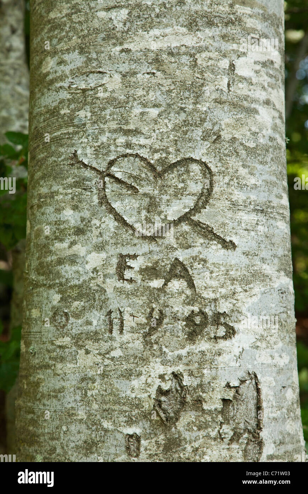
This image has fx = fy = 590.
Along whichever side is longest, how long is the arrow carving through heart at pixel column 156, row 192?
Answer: ~19.0 centimetres
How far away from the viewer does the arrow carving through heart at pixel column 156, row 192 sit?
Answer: ~60.6 centimetres
